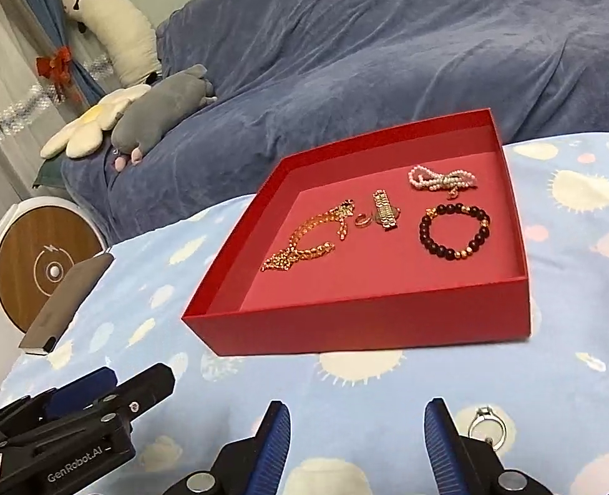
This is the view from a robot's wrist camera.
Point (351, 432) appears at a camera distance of 0.200 meters.
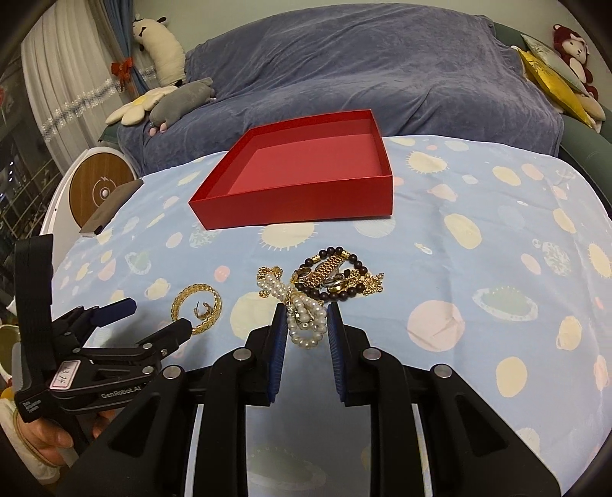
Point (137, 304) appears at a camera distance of 0.233 meters.
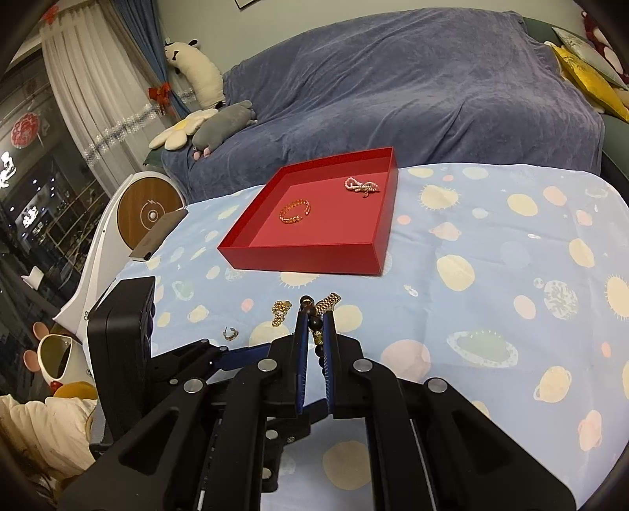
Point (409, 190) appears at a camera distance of 0.362 meters.
